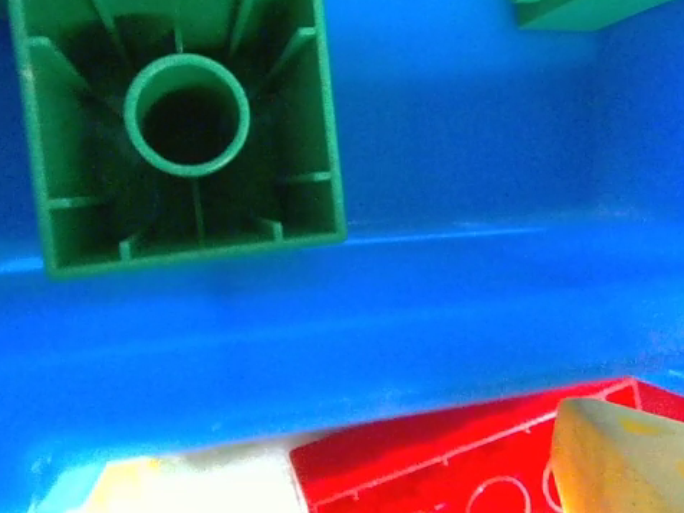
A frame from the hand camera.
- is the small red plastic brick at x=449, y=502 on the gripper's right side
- Yes
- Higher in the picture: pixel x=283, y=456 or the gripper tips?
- The gripper tips
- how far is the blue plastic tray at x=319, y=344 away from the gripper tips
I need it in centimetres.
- 3.6 centimetres
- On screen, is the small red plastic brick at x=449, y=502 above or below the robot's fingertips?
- Below
